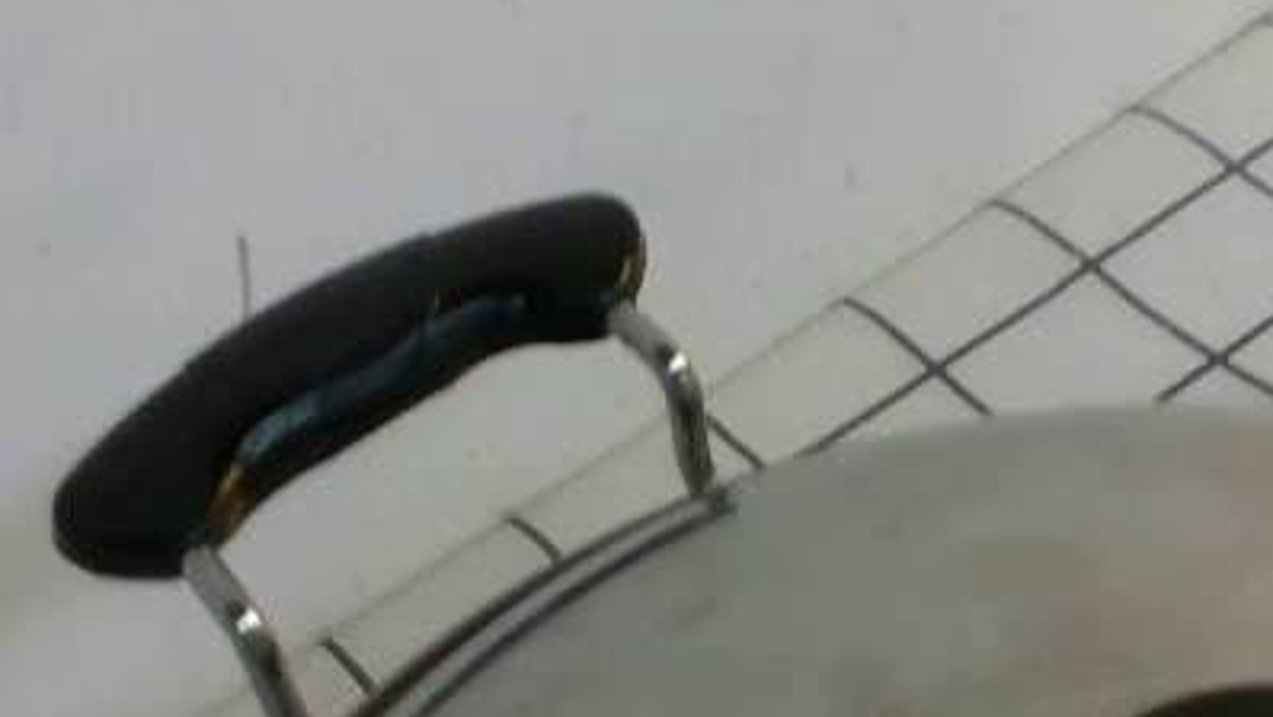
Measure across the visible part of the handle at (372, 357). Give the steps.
True size ≈ 9.1 cm
Edge pixels: (55, 535), (630, 213)
Size in pixels = sqrt((630 - 55)^2 + (535 - 213)^2) = 659 px
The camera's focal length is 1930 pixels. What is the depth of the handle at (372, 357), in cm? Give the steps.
Distance = focal length * true size / size in pixels = 1930 * 9.1 / 659 = 26.7 cm
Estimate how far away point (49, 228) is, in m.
0.34
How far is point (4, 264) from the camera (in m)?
0.34
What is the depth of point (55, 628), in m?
0.40
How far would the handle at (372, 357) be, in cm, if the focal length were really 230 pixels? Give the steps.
Distance = focal length * true size / size in pixels = 230 * 9.1 / 659 = 3.2 cm
